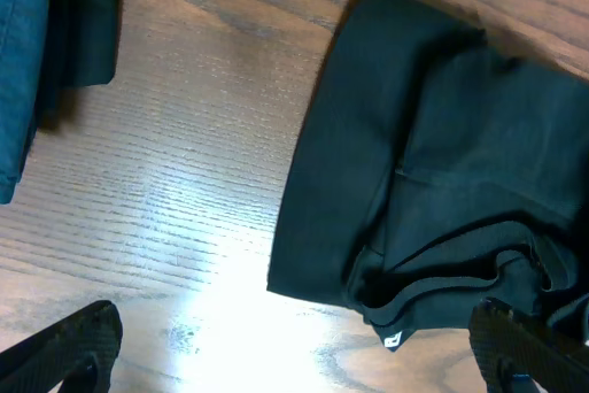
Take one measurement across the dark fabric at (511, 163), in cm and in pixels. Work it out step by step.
True span ≈ 19.1 cm
Opposite edges: (438, 326), (553, 71)
Span in the image = √((553 − 438)² + (326 − 71)²) = 280 px
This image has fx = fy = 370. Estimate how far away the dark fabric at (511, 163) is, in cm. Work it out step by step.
Depth = focal length × true span ÷ span in the image = 370 × 19.1 ÷ 280 = 25.2 cm
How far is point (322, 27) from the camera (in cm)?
22.4
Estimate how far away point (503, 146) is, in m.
0.251
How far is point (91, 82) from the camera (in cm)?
21.0
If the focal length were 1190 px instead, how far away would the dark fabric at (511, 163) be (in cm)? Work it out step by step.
Depth = focal length × true span ÷ span in the image = 1190 × 19.1 ÷ 280 = 81.2 cm
